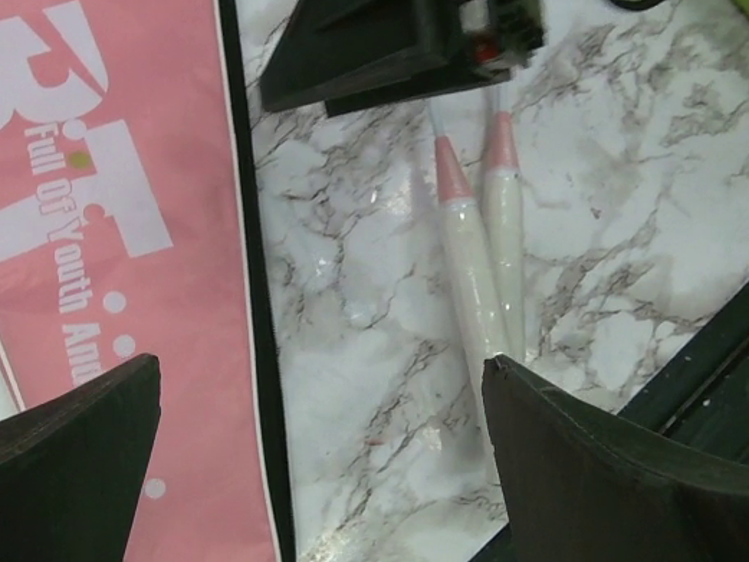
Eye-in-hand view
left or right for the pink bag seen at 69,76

Left

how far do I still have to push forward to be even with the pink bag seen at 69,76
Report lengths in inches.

Approx. 9.3in

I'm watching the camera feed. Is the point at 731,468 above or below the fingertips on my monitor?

Below

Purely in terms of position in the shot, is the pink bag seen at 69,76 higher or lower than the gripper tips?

Higher

